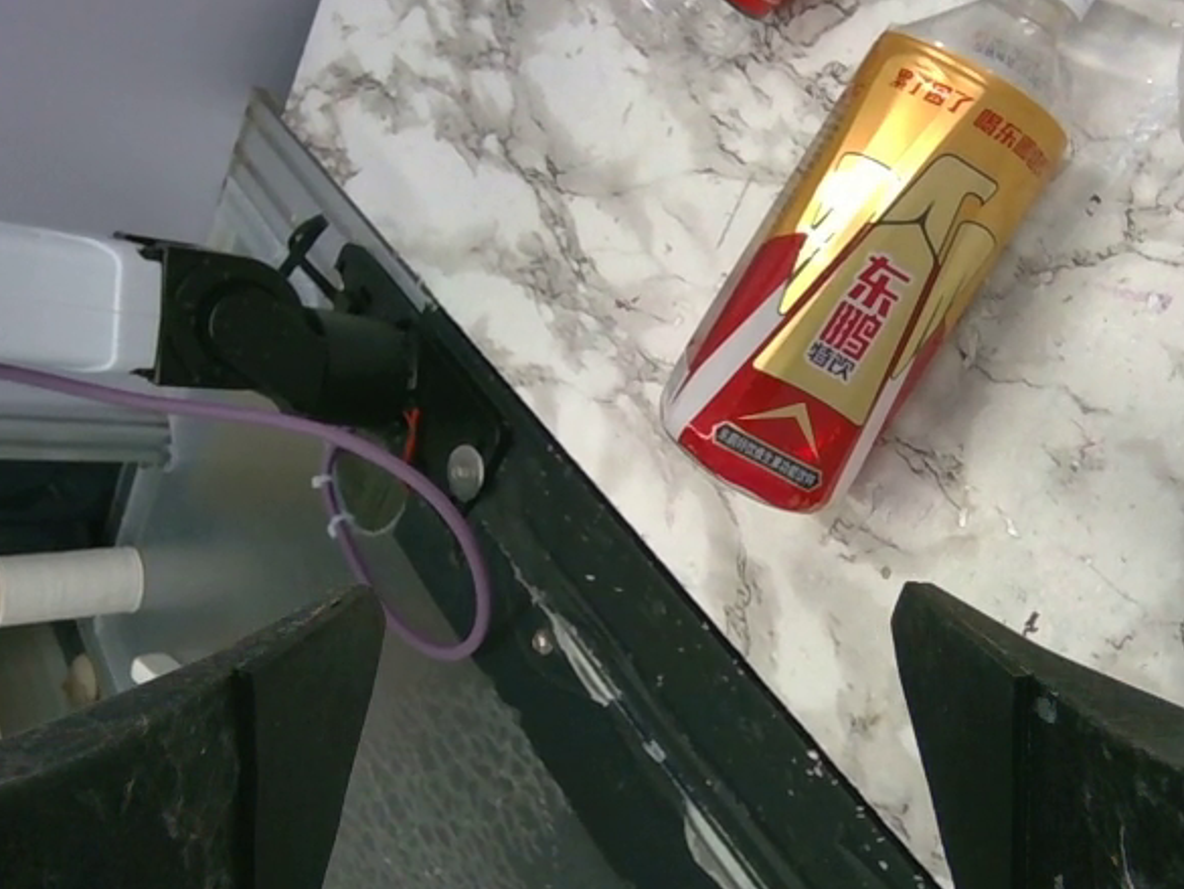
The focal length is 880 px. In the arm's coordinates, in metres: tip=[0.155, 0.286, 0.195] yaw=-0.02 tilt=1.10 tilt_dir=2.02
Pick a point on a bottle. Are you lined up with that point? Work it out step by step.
Bottle: pixel (936, 150)
Going straight down, the gripper lands at: (1016, 562)
Gap right in the picture ~ 0.004 m
Gap up in the picture ~ 0.115 m
Picture right, in the arm's axes = (cos(yaw), sin(yaw)) = (cos(-0.02), sin(-0.02)) = (1.000, -0.020)
Picture up, in the arm's axes = (-sin(yaw), cos(yaw)) = (0.020, 1.000)
Move = gap right * picture right + gap up * picture up = 0.004 * (1.000, -0.020) + 0.115 * (0.020, 1.000) = (0.006, 0.115) m
New position = tip + move = (0.155, 0.286) + (0.006, 0.115) = (0.161, 0.401) m
Length of the move = sqrt(0.006**2 + 0.115**2) = 0.115 m
Lined up (within 0.02 m)? 0.115 >= 0.02, so no
